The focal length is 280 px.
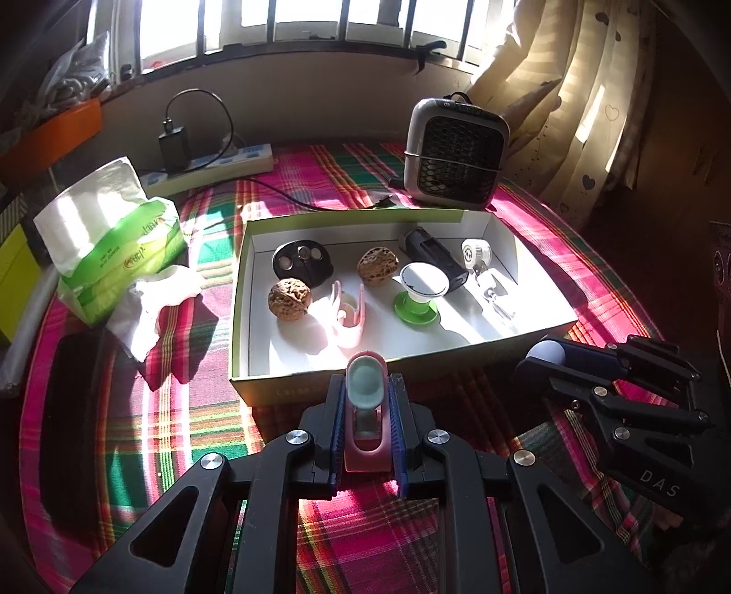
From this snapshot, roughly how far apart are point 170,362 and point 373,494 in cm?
15.7

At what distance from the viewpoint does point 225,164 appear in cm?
32.9

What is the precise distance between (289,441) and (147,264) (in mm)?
220

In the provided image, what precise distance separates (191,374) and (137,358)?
0.150 feet

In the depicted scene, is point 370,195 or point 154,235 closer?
point 154,235

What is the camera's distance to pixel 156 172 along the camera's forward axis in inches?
12.60

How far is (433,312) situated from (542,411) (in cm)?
11.2

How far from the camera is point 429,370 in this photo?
0.16m

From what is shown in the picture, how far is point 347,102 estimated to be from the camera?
453 mm

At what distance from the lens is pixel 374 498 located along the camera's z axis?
0.12 metres

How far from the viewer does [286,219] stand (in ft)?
0.71

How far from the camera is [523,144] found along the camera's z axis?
49.8cm

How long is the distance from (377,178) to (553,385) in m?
0.35

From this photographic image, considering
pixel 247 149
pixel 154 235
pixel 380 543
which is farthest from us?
pixel 247 149

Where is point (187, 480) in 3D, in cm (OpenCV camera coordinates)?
(-4.8, 4.5, 5.4)

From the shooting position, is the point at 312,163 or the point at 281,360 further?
the point at 312,163

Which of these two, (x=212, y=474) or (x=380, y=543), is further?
(x=380, y=543)

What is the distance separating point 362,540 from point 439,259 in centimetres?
20.3

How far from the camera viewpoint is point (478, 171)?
0.28 meters

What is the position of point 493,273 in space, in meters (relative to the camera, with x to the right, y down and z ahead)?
(0.123, -0.036, 0.248)

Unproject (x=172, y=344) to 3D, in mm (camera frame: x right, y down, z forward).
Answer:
(-140, 24, 168)

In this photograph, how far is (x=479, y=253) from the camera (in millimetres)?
227

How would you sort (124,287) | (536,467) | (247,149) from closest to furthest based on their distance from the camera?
(536,467) → (124,287) → (247,149)
